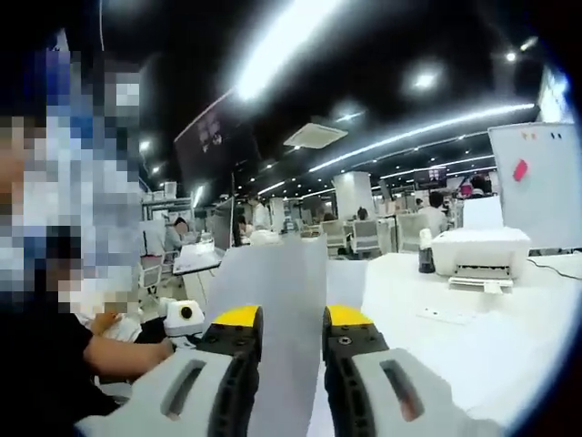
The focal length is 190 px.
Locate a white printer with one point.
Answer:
(477, 252)

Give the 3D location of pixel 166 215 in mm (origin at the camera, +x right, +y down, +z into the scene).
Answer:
(-3108, -149, 4049)

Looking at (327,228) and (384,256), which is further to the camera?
(327,228)

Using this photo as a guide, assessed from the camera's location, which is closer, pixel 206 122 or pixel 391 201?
pixel 206 122

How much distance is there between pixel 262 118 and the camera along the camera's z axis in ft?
9.399

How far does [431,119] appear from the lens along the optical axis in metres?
2.713

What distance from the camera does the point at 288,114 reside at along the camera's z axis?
2835mm

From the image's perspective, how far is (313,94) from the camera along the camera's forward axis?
7.734ft

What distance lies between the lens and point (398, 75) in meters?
1.766

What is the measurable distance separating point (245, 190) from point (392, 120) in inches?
163.53

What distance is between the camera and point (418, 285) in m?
0.541

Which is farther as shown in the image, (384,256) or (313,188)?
(313,188)

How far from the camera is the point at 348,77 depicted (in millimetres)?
1990

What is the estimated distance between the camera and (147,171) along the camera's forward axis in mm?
3586

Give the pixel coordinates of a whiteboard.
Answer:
[536, 182]

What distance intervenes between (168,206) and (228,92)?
14.663ft

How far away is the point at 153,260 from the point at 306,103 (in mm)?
3859

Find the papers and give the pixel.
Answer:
(282, 291)

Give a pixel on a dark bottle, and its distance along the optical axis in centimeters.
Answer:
[425, 260], 63.4 centimeters

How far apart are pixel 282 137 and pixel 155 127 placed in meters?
2.439

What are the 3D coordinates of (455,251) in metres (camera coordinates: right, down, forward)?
(0.581, 0.108, 0.489)
